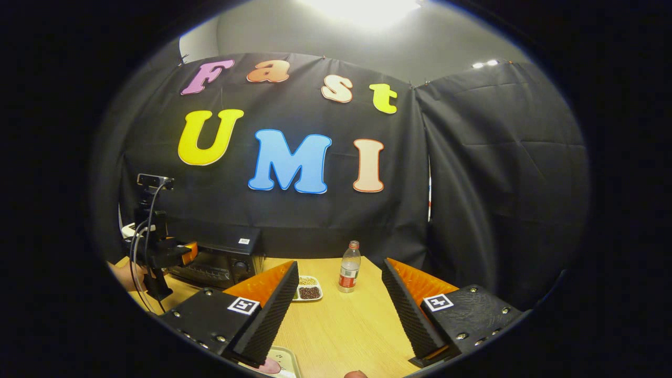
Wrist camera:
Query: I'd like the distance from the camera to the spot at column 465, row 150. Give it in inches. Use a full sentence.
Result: Relative to the camera, the spot at column 465, row 150 sits at a depth of 27.0in.
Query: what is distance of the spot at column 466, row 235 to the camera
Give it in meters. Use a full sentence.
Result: The spot at column 466, row 235 is at a depth of 0.658m.
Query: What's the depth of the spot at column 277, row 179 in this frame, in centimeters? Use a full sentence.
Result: From the lens, the spot at column 277, row 179 is about 65.0cm away.
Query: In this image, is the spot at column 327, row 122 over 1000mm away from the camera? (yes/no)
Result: No.
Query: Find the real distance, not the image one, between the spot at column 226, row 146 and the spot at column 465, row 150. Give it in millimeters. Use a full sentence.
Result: The vector from the spot at column 226, row 146 to the spot at column 465, row 150 has a length of 1164mm.
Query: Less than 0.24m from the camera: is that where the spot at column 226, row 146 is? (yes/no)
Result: No.
